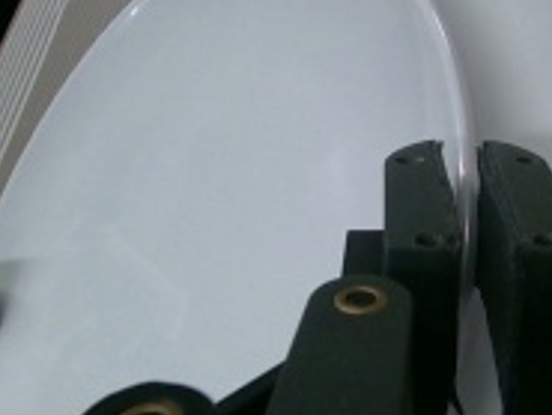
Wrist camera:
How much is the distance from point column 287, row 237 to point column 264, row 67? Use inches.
2.1
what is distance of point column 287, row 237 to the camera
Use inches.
6.8
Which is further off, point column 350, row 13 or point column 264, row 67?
point column 264, row 67
